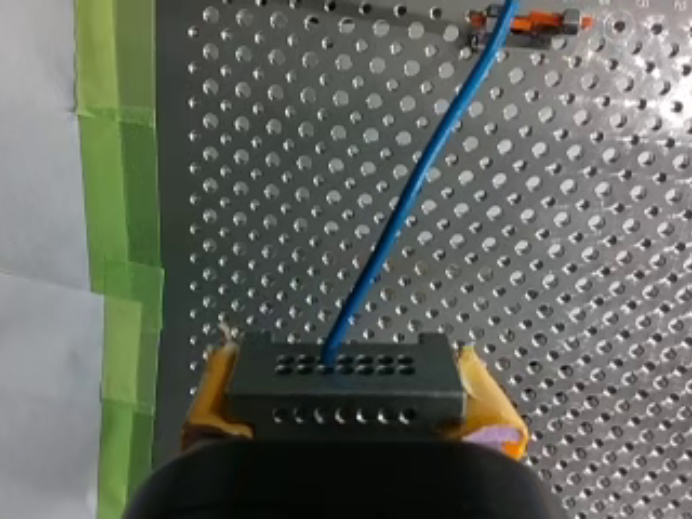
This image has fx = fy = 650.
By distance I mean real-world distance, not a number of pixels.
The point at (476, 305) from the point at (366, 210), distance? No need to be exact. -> Approximately 96 mm.
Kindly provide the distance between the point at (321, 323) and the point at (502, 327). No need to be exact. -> Approximately 119 mm.
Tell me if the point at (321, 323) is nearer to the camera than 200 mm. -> Nope.
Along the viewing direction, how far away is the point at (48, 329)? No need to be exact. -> Approximately 463 mm.
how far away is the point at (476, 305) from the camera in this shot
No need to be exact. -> Approximately 425 mm.
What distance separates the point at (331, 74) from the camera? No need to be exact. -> Approximately 388 mm.
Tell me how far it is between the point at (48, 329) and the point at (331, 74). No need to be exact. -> Approximately 270 mm.
